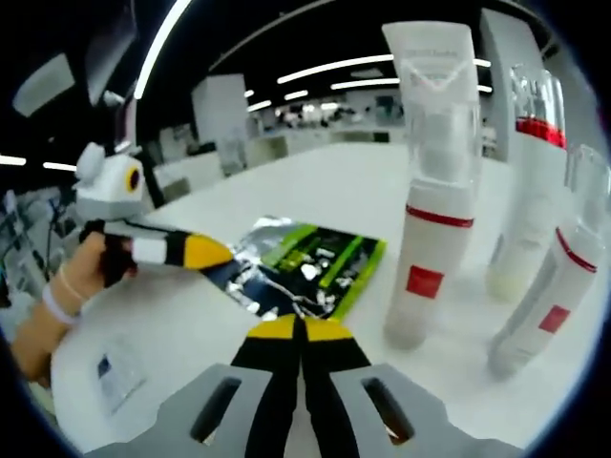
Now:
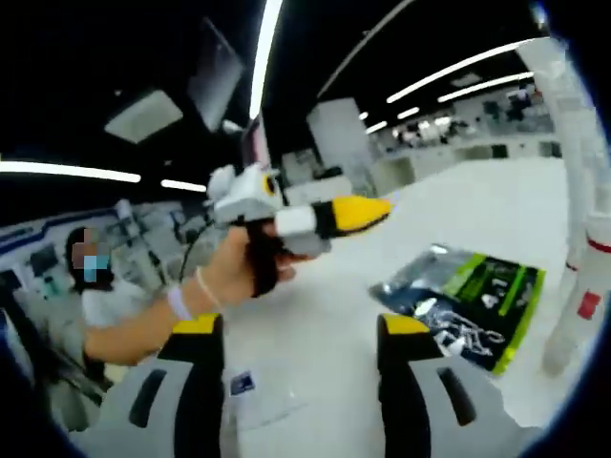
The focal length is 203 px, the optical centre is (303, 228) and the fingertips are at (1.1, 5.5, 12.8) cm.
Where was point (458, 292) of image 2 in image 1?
[277, 263]
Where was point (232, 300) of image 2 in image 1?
[91, 294]
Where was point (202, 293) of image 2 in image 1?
[68, 290]
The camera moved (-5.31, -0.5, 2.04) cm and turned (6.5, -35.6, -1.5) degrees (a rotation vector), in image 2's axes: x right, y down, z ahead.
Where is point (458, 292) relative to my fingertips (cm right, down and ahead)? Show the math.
Match in image 1: (277, 263)
Lens distortion: too large to triangulate
Estimated depth ≈ 13.4 cm
Right of the camera ≈ 13.8 cm
Down from the camera ≈ 5.7 cm
Offset = (right, down, depth) - fingertips = (13.8, 5.7, 13.4) - (1.1, 5.5, 12.8) = (12.7, 0.2, 0.6) cm
Would closing now pinch that exact spot? no
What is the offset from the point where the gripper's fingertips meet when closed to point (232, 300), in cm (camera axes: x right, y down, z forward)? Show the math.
Match in image 1: (91, 294)
Lens distortion: too large to triangulate
Estimated depth ≈ 20.6 cm
Right of the camera ≈ -7.8 cm
Down from the camera ≈ 8.0 cm
Offset = (right, down, depth) - fingertips = (-7.8, 8.0, 20.6) - (1.1, 5.5, 12.8) = (-8.9, 2.5, 7.8) cm
Would closing now pinch that exact spot? no
